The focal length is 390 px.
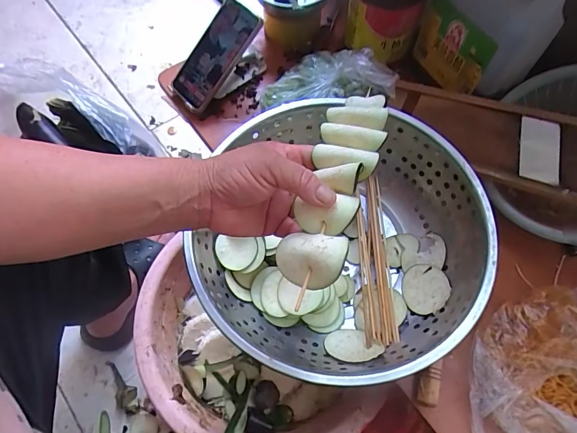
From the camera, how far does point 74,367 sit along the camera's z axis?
68.3 cm

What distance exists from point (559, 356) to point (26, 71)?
798 mm

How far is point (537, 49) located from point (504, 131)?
112mm

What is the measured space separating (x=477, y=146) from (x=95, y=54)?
910 millimetres

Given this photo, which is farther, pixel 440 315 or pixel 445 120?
pixel 445 120

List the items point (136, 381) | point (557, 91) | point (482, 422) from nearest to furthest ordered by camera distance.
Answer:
point (482, 422)
point (557, 91)
point (136, 381)

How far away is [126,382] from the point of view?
0.675 m

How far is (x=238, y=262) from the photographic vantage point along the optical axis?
0.483 m

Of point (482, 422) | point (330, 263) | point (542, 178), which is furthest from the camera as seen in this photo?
point (542, 178)

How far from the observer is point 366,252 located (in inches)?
20.36

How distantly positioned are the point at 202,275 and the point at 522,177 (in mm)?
399

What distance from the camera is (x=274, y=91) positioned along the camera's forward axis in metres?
0.601

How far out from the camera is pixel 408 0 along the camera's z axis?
559 mm

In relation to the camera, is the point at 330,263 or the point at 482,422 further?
the point at 482,422

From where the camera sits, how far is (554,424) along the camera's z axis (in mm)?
408

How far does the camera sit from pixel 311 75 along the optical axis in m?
0.598

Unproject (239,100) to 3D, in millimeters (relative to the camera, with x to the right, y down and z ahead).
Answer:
(-78, -185, 627)

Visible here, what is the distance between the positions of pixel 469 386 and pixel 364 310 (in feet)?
0.458

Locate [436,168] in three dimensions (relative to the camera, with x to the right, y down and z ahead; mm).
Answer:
(187, -60, 496)

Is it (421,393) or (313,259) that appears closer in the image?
(313,259)

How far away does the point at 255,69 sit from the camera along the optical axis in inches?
26.03

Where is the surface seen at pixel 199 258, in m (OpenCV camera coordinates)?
(-0.099, 0.047, 0.441)

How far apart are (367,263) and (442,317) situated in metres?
0.116
